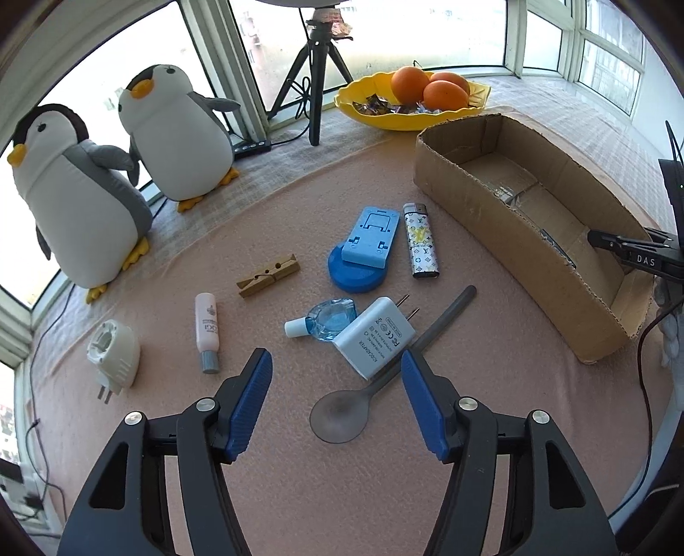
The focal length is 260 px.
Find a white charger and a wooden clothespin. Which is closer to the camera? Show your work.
White charger: at (375, 337), depth ≈ 16.4 cm
Wooden clothespin: at (267, 280), depth ≈ 22.4 cm
Comparison: 16.4 < 22.4
Closer to the camera: white charger
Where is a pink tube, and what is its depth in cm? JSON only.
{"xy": [207, 327], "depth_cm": 19.8}
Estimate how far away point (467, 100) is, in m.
0.295
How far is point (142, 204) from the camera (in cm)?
28.3
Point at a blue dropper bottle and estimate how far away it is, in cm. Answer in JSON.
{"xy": [331, 319], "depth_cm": 19.2}
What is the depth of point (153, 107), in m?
0.198
